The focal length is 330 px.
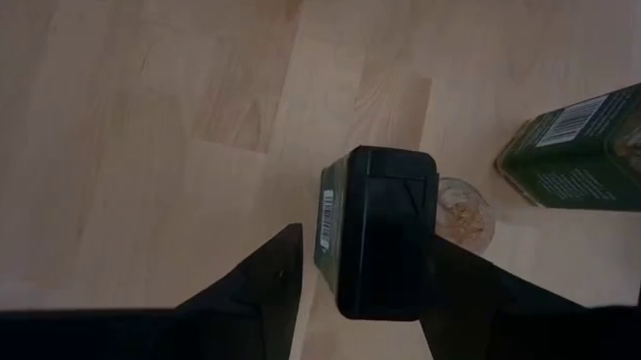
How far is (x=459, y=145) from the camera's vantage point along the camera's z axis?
196 mm

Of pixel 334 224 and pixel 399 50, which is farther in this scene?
pixel 399 50

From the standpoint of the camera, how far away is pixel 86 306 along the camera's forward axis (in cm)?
17.3

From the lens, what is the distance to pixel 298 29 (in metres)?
0.189

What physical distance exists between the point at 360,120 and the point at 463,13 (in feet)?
0.305

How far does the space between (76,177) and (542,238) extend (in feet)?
0.884

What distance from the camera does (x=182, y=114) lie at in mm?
181

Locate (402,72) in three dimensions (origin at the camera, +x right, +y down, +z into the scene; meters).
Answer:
(0.048, -0.063, 0.194)

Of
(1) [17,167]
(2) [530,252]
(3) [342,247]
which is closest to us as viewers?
(3) [342,247]

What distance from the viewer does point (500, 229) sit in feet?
0.647

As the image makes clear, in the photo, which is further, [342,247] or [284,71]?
[284,71]

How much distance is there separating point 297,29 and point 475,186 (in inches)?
5.47

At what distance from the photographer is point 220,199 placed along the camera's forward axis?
7.13 inches

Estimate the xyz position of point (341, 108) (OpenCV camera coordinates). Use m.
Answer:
(0.012, -0.041, 0.190)

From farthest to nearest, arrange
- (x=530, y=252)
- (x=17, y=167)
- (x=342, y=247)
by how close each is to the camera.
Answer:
1. (x=530, y=252)
2. (x=17, y=167)
3. (x=342, y=247)

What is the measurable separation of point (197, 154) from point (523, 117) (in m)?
0.194

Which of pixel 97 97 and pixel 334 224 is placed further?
pixel 97 97

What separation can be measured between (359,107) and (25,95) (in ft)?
0.583

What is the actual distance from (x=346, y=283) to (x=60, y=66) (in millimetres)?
186

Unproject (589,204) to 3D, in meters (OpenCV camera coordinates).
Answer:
(0.133, 0.012, 0.160)

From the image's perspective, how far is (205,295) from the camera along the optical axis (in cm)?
6.2

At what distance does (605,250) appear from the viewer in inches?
8.02

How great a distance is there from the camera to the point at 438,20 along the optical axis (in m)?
0.197
